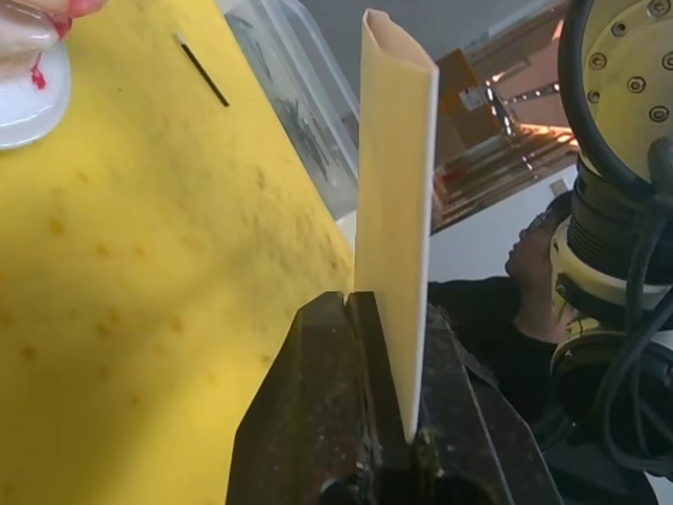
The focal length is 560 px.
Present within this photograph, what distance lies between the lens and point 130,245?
0.191 m

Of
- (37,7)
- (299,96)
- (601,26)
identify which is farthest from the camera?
(299,96)

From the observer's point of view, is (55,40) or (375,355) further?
(55,40)

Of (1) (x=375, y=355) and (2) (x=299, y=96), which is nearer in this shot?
(1) (x=375, y=355)

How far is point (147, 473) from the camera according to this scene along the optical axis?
5.92 inches

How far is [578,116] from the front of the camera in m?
0.171

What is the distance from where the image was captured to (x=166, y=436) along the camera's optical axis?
0.536 feet

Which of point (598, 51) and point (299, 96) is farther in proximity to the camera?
point (299, 96)

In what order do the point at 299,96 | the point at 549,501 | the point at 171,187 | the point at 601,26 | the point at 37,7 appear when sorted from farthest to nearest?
the point at 299,96, the point at 171,187, the point at 601,26, the point at 37,7, the point at 549,501

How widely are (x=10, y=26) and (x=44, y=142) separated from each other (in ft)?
0.157

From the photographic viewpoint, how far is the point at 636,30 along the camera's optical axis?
0.183m

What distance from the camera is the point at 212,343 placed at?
0.209m

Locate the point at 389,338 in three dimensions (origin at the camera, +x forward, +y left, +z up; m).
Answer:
(0.071, -0.007, -0.011)

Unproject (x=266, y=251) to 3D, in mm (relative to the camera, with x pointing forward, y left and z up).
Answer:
(294, 37, 0)

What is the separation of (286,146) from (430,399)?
37.8 cm

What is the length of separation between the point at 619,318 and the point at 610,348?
13mm

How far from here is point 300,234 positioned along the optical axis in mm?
358

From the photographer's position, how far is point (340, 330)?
0.076 m

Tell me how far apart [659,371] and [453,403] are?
8.14 inches

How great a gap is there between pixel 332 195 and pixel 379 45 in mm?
415

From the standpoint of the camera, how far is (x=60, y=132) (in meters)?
0.185

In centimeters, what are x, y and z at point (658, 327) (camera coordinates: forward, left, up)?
(22.4, -12.6, -3.0)

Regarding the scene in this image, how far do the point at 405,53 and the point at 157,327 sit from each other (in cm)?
14.2
